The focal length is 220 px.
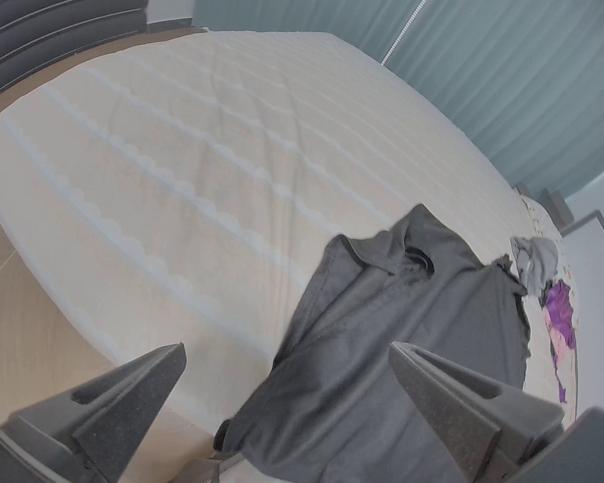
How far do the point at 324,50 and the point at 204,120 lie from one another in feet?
2.341

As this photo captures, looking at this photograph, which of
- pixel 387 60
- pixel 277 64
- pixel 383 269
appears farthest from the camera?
pixel 387 60

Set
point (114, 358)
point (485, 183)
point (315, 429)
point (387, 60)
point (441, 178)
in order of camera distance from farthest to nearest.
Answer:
1. point (387, 60)
2. point (485, 183)
3. point (441, 178)
4. point (315, 429)
5. point (114, 358)

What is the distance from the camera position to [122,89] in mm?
222

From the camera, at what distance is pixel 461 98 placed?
108.9cm

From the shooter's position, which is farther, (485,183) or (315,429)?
(485,183)

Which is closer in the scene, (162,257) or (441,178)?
(162,257)

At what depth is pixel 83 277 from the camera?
130mm

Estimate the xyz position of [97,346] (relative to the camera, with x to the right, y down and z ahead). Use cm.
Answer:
(-15.8, 8.3, 12.2)

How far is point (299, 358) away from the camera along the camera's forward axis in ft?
0.568

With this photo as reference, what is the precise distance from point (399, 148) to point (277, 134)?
292 millimetres

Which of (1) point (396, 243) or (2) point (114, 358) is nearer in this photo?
(2) point (114, 358)

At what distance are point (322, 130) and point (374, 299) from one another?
0.910 ft

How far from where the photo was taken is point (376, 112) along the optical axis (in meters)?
0.496

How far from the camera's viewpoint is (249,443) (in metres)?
0.128

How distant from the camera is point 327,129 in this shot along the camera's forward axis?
1.168 feet

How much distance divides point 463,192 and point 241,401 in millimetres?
654

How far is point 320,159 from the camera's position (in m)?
0.308

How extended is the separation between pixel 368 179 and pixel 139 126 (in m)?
0.328

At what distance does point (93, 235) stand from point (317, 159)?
0.280m

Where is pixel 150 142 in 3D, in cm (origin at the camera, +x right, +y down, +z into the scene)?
(-17.0, -11.3, 20.7)

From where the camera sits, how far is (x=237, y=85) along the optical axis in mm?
320

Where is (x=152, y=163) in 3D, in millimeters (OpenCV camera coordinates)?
(-157, -83, 197)
